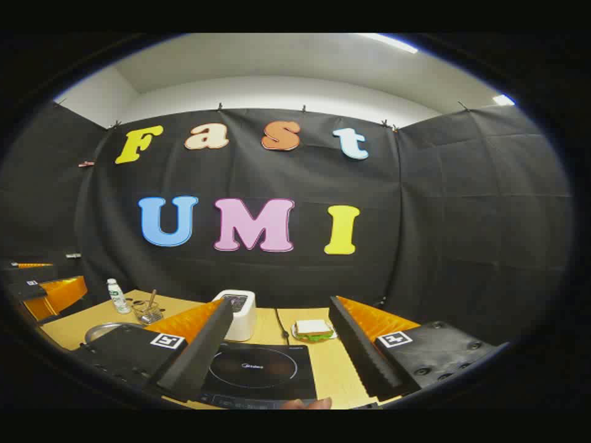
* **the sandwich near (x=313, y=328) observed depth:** 49.7 centimetres
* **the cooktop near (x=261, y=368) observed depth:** 28.8 centimetres
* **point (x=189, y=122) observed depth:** 81.1 centimetres
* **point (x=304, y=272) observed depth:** 86.5 centimetres
